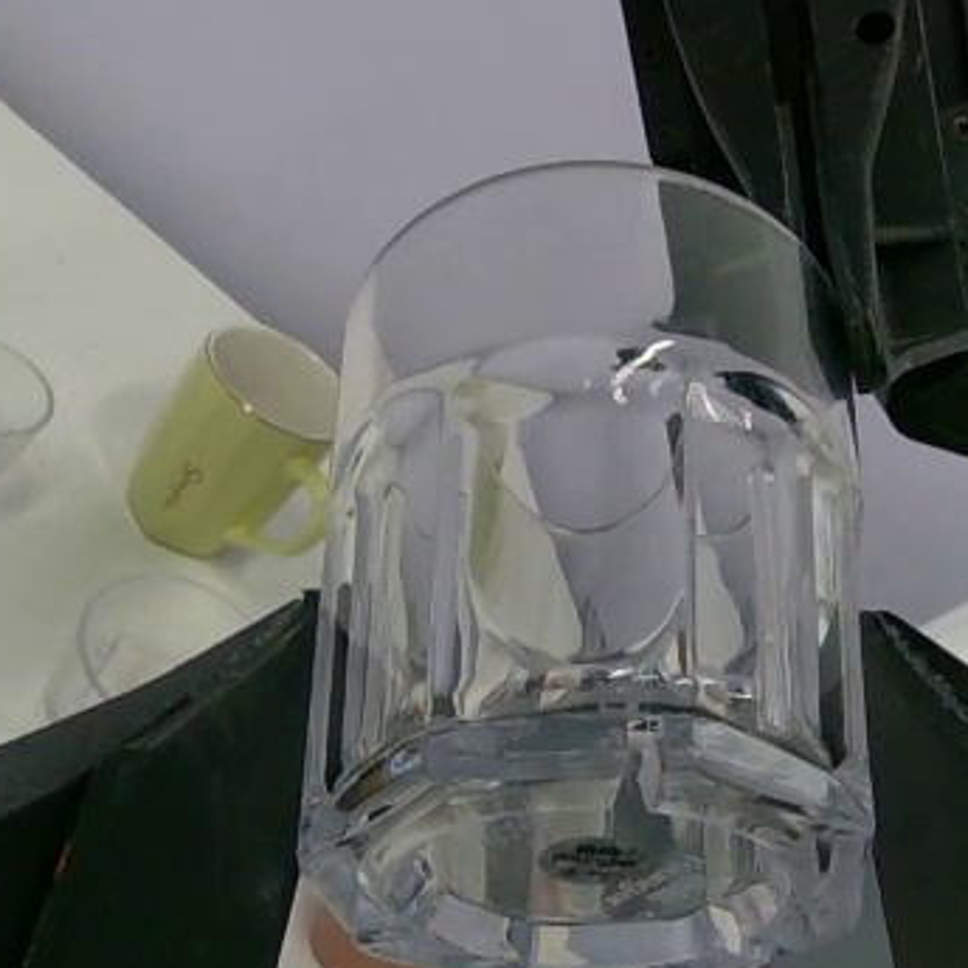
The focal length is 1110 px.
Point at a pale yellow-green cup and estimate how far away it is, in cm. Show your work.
Pixel: (240, 434)
Opposite edges: (224, 547), (242, 328)
Size in pixels = √((242 - 224)² + (547 - 328)²) = 220 px
Real size ≈ 11.6 cm
Distance = focal length · real size / size in pixels = 1110 · 11.6 / 220 = 58.5 cm
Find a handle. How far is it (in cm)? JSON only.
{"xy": [305, 474], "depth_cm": 56.7}
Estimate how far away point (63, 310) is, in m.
0.659
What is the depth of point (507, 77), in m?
0.745
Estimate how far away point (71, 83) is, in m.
0.796
